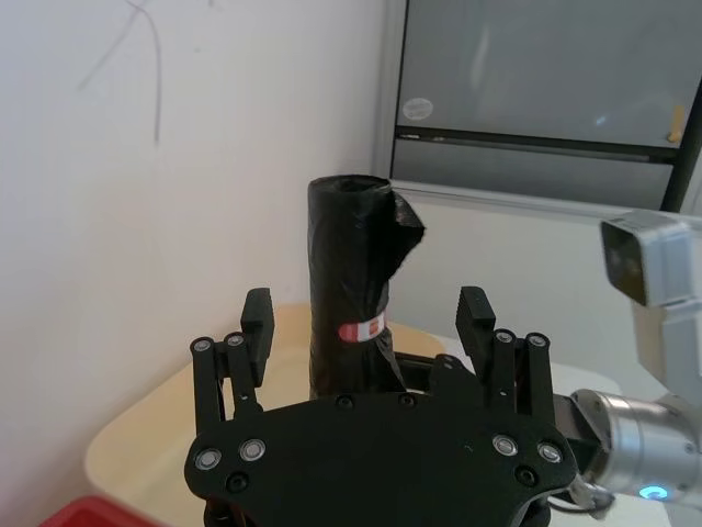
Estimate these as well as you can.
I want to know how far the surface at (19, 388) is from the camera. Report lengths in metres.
It's about 0.315 metres away.

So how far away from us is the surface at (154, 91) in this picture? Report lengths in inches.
The depth is 14.9 inches.

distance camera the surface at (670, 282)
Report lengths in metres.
It's 0.228 metres away.

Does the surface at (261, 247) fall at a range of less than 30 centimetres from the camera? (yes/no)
No.

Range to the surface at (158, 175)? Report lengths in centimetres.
Looks like 40.6 centimetres.

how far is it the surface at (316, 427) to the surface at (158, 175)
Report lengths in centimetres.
The distance is about 36.3 centimetres.

